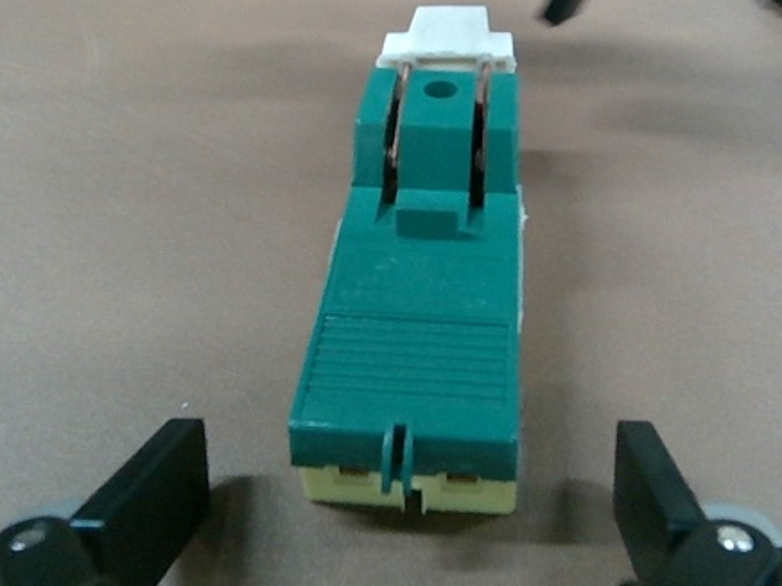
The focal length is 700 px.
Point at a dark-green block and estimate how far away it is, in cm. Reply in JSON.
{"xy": [420, 300], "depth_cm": 14.7}
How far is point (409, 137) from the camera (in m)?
0.170
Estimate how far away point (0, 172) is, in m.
0.230
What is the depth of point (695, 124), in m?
0.255
